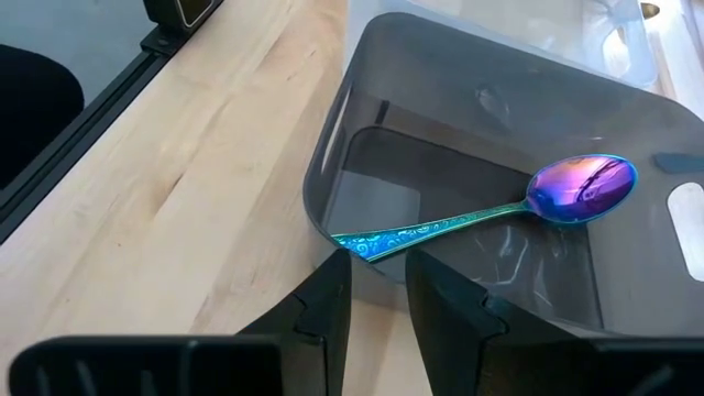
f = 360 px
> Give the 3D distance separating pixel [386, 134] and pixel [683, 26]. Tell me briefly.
Straight line: 0.444m.
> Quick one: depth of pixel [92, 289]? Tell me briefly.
Roughly 0.171m.
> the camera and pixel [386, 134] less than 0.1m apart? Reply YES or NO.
NO
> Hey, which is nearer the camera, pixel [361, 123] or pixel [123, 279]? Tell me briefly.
Pixel [123, 279].
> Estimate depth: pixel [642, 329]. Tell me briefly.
It's about 0.187m away.
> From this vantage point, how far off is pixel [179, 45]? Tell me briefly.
About 0.256m.
